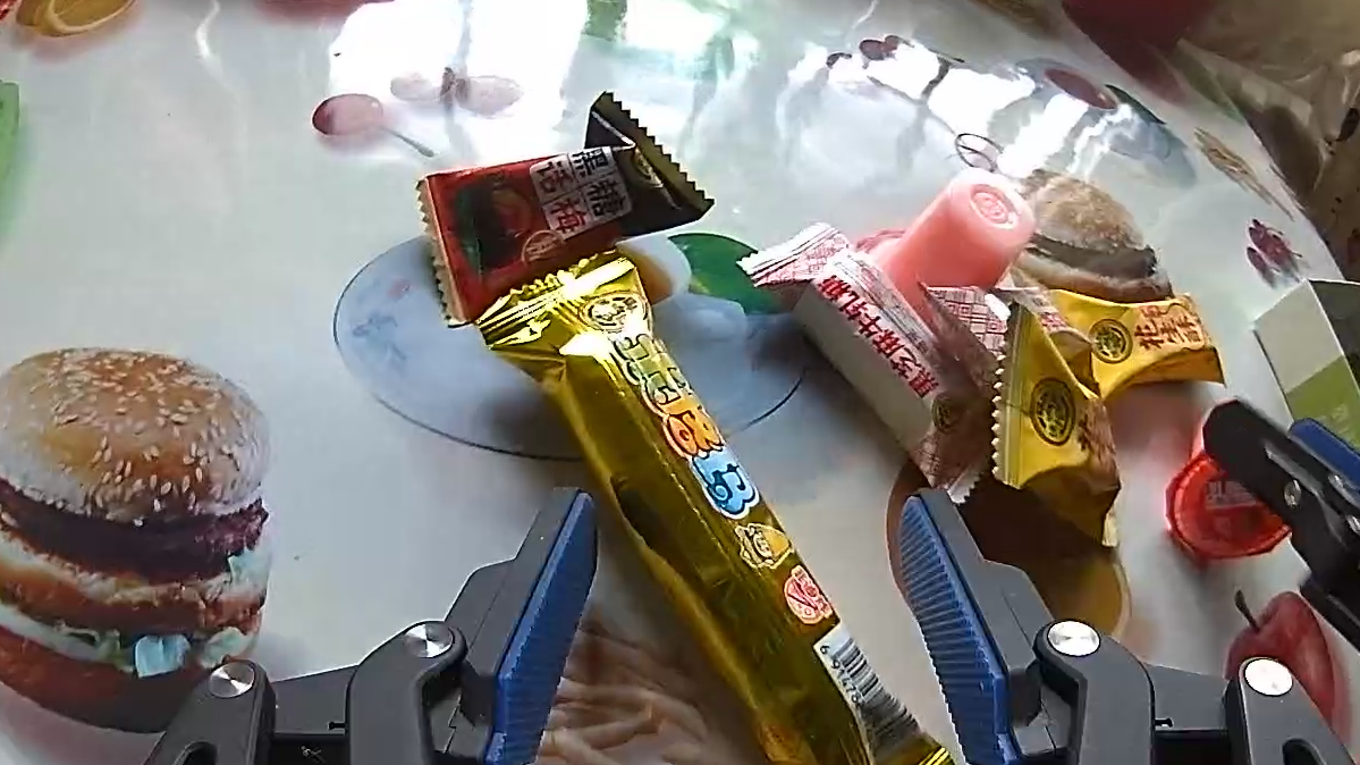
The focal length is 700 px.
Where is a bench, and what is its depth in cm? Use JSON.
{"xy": [178, 154], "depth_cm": 14.2}
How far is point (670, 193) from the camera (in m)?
0.158
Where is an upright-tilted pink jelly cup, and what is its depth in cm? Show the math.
Position in the image: (969, 228)
Endpoints: (928, 204), (986, 290)
Span in the image = √((986 - 928)² + (290 - 204)²) = 104 px
Physical span ≈ 2.5 cm
Depth = focal length × physical span / span in the image = 700 × 2.5 / 104 = 16.8 cm
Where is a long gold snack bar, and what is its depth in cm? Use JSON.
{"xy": [712, 506], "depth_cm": 12.0}
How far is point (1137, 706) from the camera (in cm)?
6.1
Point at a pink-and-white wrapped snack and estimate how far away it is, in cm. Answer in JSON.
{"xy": [877, 324], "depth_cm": 15.8}
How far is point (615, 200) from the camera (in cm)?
15.6
